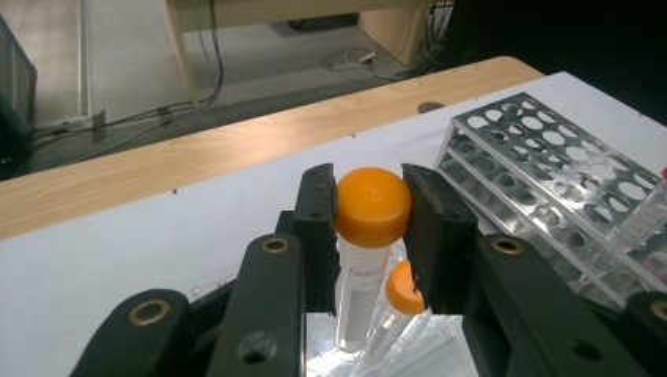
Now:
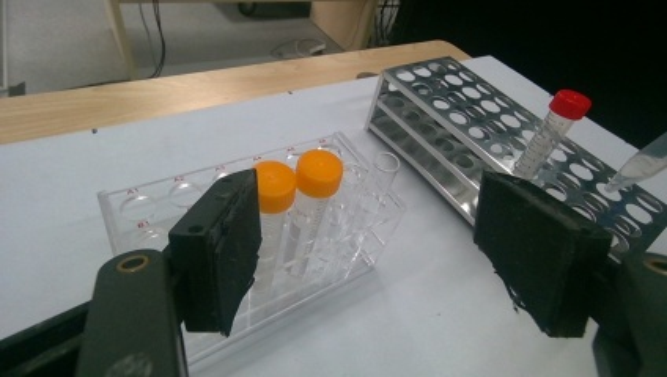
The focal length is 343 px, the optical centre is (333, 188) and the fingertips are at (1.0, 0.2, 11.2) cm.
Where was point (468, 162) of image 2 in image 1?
[552, 219]
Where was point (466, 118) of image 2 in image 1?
[548, 169]
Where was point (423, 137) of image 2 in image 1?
[499, 187]
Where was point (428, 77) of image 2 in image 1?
[502, 121]
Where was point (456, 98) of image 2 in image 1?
[536, 143]
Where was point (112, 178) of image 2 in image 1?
[194, 242]
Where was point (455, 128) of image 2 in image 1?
[535, 181]
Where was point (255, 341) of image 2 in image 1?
out of view
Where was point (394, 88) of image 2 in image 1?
[464, 134]
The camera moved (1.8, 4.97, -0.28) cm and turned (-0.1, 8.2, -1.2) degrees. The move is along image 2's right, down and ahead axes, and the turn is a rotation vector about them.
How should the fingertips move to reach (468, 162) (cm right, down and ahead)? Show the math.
In image 1: (552, 219)
Lens distortion: small
Corrected for the turn = (552, 219) rotated by (0.1, -8.2, 1.2) degrees = (488, 220)
Shift in y = 220 − 162 = 58 px
Pixels from centre = 220 − 188 = 32 px
Depth = (focal length × move down − pixels from centre × move ahead) ÷ shift = (343 × 4.97 − 32 × (-0.28)) ÷ 58 = (1704.71 − (-8.96)) ÷ 58 = 1713.67 ÷ 58 = 29.5 cm
Right of the camera = (x − centre x) × depth ÷ focal length = (468 − 333) × 29.5 ÷ 343 = 11.6 cm
Down from the camera = (y − centre y) × depth ÷ focal length = (162 − 188) × 29.5 ÷ 343 = -2.2 cm
From the fingertips = (right, down, depth) − fingertips = (11.6, -2.2, 29.5) − (1.0, 0.2, 11.2) = (10.6, -2.4, 18.3) cm
Is that point where the fingertips would close? no
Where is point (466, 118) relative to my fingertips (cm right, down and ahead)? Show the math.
In image 1: (548, 169)
Lens distortion: small
Corrected for the turn = (548, 169) rotated by (0.1, -8.2, 1.2) degrees = (485, 174)
Shift in y = 174 − 118 = 56 px
Pixels from centre = 174 − 188 = -14 px
Depth = (focal length × move down − pixels from centre × move ahead) ÷ shift = (343 × 4.97 − (-14) × (-0.28)) ÷ 56 = (1704.71 − 3.92) ÷ 56 = 1700.79 ÷ 56 = 30.4 cm
Right of the camera = (x − centre x) × depth ÷ focal length = (466 − 333) × 30.4 ÷ 343 = 11.8 cm
Down from the camera = (y − centre y) × depth ÷ focal length = (118 − 188) × 30.4 ÷ 343 = -6.2 cm
From the fingertips = (right, down, depth) − fingertips = (11.8, -6.2, 30.4) − (1.0, 0.2, 11.2) = (10.8, -6.4, 19.2) cm
Is that point where the fingertips would close? no
